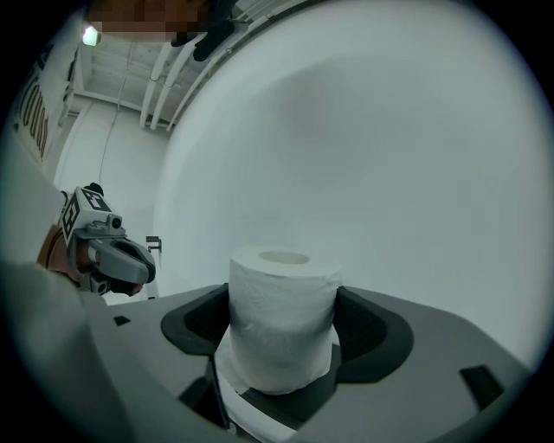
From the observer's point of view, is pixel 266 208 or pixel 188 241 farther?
pixel 188 241

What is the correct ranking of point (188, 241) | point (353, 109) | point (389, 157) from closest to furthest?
point (389, 157)
point (353, 109)
point (188, 241)

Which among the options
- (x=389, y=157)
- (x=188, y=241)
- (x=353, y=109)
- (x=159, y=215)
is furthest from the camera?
(x=159, y=215)

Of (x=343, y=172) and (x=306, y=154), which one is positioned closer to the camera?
(x=343, y=172)

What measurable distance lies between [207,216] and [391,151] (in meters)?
0.364

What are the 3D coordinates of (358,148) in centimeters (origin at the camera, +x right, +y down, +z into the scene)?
(9.3, -8.2, 12.6)

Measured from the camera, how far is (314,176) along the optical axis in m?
0.155

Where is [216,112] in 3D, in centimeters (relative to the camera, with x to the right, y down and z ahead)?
(-23.0, -40.1, 38.5)

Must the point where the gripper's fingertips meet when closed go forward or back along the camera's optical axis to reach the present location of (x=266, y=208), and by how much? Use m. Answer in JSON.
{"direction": "forward", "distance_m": 0.089}

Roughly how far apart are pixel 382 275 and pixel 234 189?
0.263 m

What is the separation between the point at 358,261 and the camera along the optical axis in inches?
4.66

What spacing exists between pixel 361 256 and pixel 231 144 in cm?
33.4

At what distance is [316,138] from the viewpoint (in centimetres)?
15.8

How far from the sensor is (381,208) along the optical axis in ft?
0.363

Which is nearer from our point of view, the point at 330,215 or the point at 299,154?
the point at 330,215

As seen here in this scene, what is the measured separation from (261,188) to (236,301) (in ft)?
0.553

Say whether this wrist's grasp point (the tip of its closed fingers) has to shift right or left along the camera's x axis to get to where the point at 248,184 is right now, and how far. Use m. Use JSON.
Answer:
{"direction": "left", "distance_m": 0.046}

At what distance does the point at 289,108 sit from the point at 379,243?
0.810 ft

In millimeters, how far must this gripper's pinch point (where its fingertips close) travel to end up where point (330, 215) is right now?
93

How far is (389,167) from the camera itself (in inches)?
4.19

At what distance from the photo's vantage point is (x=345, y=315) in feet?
0.192

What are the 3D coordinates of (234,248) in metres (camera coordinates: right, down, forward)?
(-0.080, 0.054, 0.230)

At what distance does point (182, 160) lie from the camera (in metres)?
0.558

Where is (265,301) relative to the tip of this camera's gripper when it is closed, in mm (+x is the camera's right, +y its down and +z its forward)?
(1, -13, -49)

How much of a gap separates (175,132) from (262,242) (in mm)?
1788

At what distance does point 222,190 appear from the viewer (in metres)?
0.271

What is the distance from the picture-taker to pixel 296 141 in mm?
176
